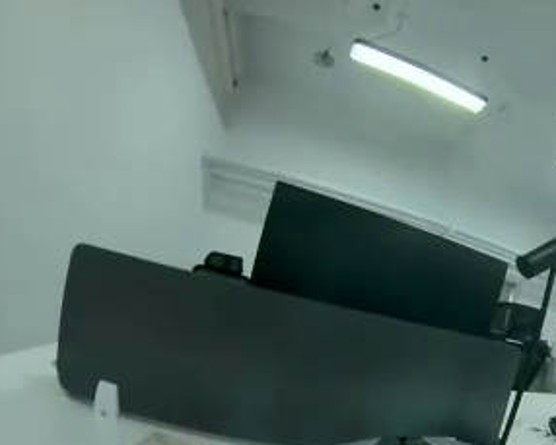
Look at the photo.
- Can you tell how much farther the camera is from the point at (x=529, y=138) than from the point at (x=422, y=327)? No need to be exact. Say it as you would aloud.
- Two hundred twenty-two centimetres
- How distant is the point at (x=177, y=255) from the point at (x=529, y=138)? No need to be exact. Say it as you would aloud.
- Four hundred twelve centimetres
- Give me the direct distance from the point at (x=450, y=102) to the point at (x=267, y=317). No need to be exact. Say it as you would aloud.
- Three hundred forty-one centimetres
